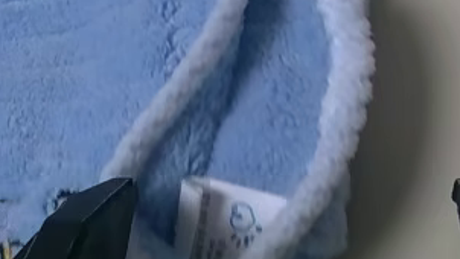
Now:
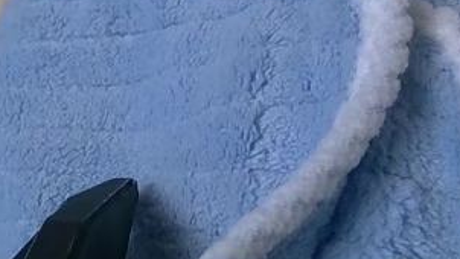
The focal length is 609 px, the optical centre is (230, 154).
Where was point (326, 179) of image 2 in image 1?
[223, 56]
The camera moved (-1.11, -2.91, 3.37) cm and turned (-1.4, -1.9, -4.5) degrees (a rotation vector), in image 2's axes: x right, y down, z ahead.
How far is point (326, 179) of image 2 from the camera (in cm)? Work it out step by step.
In image 1: (223, 56)
Lens distortion: small
Without the rotation = (223, 56) rotated by (1.4, 1.9, 4.5) degrees = (252, 41)
Parallax in y = 41 − 179 = -138 px
Pixels from centre = 41 − 154 = -113 px
Depth = (focal length × move down − pixels from centre × move ahead) ÷ parallax = (609 × (-2.91) − (-113) × 3.37) ÷ (-138) = (-1772.19 − (-380.81)) ÷ (-138) = -1391.38 ÷ (-138) = 10.1 cm
